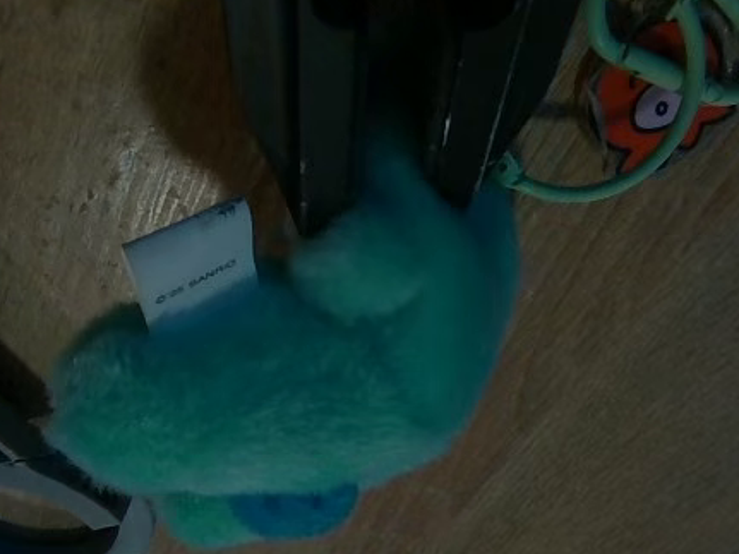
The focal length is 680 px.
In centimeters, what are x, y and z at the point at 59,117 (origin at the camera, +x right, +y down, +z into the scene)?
(-5.7, -2.9, 12.1)

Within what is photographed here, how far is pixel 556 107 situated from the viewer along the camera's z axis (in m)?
0.131

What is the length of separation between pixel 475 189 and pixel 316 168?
0.022 metres

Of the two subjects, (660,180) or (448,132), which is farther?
(660,180)

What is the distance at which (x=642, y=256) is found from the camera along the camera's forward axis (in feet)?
0.511

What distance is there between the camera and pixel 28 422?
157 mm

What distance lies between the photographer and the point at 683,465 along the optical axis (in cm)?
20.3

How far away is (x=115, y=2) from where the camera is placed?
111mm

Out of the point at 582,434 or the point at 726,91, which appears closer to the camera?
the point at 726,91

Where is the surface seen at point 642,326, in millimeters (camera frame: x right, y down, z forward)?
(66, 12, 169)

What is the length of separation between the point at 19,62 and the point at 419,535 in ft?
0.566

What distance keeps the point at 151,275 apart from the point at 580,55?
8.5cm

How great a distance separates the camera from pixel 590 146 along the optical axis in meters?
0.138

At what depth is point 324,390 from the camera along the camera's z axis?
89mm

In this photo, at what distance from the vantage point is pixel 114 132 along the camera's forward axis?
0.406 ft

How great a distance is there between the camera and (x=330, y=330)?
0.089 m

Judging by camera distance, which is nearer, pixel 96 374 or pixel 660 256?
pixel 96 374

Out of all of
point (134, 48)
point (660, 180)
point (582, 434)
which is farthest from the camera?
point (582, 434)

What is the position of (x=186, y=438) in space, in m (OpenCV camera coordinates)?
(-0.026, 0.022, 0.091)

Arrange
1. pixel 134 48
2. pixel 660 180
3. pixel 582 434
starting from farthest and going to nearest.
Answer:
1. pixel 582 434
2. pixel 660 180
3. pixel 134 48

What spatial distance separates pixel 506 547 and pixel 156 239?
179 mm
